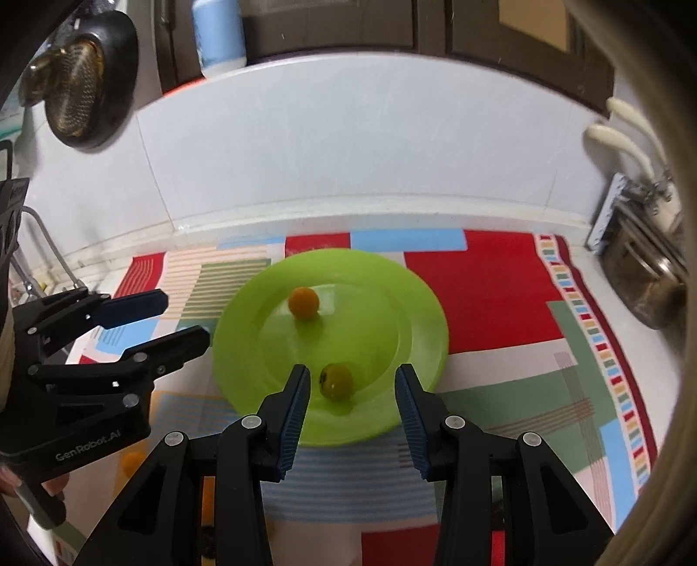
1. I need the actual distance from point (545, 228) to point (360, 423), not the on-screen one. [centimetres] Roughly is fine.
39
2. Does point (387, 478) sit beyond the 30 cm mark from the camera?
no
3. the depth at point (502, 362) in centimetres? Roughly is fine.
22
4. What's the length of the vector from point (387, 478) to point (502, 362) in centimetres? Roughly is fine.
15
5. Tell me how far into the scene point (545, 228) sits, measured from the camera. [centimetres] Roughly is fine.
34
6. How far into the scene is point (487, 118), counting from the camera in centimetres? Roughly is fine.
24
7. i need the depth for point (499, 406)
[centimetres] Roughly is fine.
19
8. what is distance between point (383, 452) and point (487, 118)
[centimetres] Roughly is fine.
37
